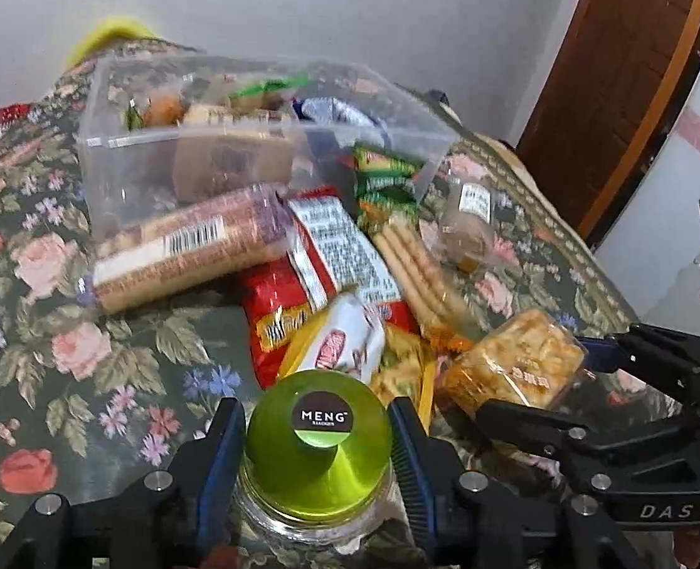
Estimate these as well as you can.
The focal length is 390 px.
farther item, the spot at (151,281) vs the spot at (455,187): the spot at (455,187)
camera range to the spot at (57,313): 0.162 meters
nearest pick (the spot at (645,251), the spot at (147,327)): the spot at (147,327)
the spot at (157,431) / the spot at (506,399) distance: 0.151 meters
